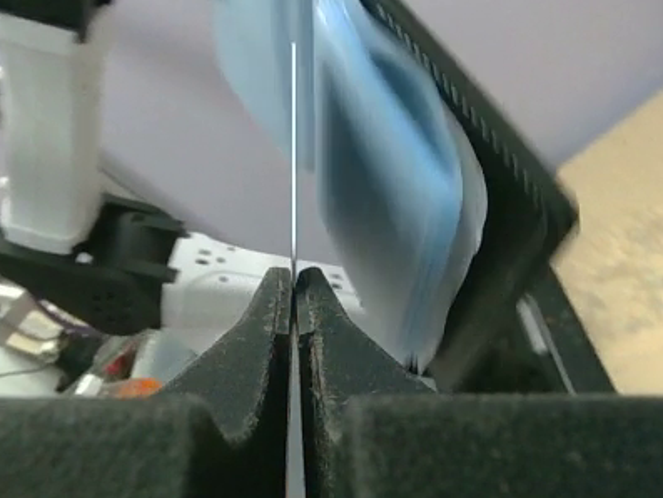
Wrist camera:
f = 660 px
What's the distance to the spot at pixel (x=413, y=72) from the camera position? The spot at pixel (x=413, y=72) appears at a camera distance of 115 millimetres.
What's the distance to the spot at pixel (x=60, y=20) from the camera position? The spot at pixel (x=60, y=20) appears at a camera distance of 342 millimetres.
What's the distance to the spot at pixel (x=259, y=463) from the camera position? The spot at pixel (x=259, y=463) appears at a camera distance of 49 millimetres.
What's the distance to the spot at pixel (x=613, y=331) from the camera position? The spot at pixel (x=613, y=331) appears at a camera distance of 569 millimetres.
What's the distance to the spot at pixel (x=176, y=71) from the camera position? The spot at pixel (x=176, y=71) appears at a camera distance of 696 millimetres.
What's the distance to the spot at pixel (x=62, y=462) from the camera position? The spot at pixel (x=62, y=462) appears at a camera distance of 33 millimetres.
